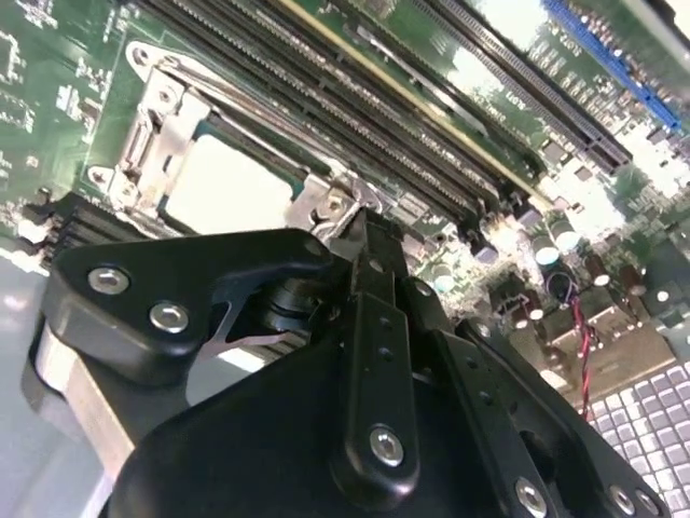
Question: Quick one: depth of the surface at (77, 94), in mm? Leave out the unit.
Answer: 151

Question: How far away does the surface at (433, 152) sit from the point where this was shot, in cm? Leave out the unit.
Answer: 15.0

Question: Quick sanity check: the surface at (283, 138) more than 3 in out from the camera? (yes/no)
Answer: Yes

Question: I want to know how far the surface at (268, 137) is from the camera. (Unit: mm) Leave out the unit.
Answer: 151

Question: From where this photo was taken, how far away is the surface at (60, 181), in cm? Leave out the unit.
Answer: 17.7

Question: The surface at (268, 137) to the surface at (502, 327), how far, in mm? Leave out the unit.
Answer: 139

